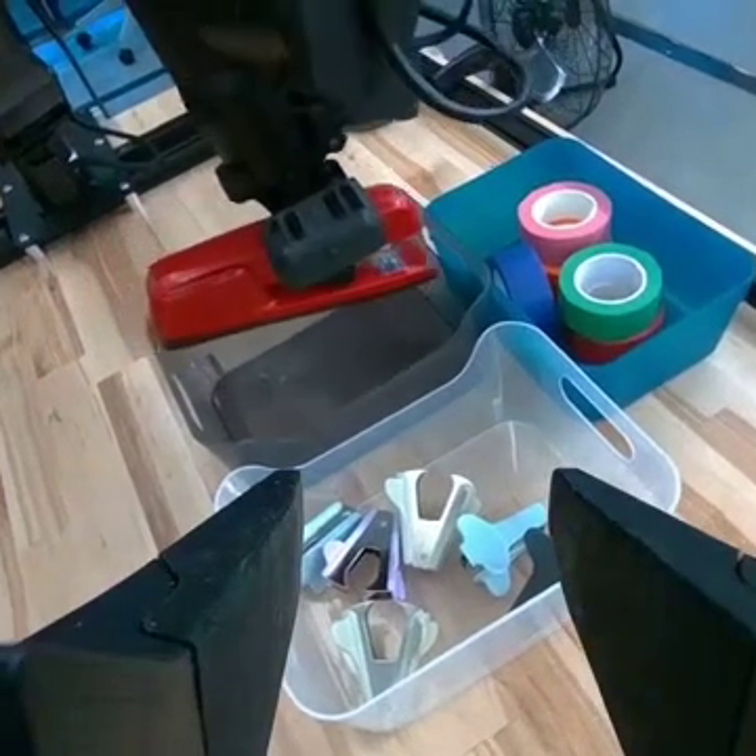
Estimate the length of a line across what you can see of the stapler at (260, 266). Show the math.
Physical span ≈ 16.8 cm
Edge pixels: (150, 296), (421, 223)
Apparent span = √((421 - 150)² + (296 - 223)²) = 281 px
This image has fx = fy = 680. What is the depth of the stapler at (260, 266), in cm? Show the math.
Distance = focal length · physical span / apparent span = 680 · 16.8 / 281 = 40.7 cm
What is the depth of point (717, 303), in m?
0.374
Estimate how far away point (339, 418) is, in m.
0.461
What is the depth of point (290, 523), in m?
0.091
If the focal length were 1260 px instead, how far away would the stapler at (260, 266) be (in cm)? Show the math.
Distance = focal length · physical span / apparent span = 1260 · 16.8 / 281 = 75.3 cm
